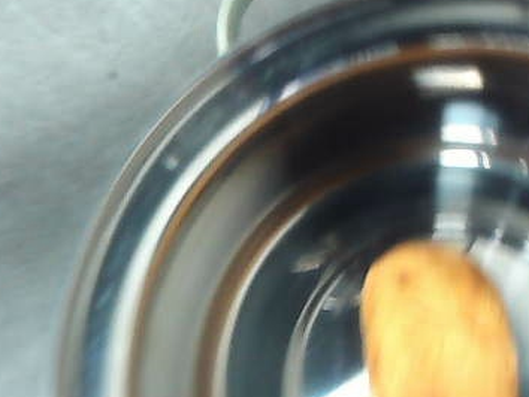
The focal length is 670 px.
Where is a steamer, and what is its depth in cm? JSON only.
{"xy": [200, 279], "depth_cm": 22.8}
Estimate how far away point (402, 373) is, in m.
0.222
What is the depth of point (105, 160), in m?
0.358
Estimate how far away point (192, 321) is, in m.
0.230
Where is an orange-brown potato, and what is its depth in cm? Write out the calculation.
Pixel: (441, 381)
Endpoints: (369, 386), (520, 375)
Size in pixels = √((520 - 369)² + (386 - 375)²) = 151 px
Physical size ≈ 5.1 cm
Distance = focal length · physical size / size in pixels = 670 · 5.1 / 151 = 22.6 cm
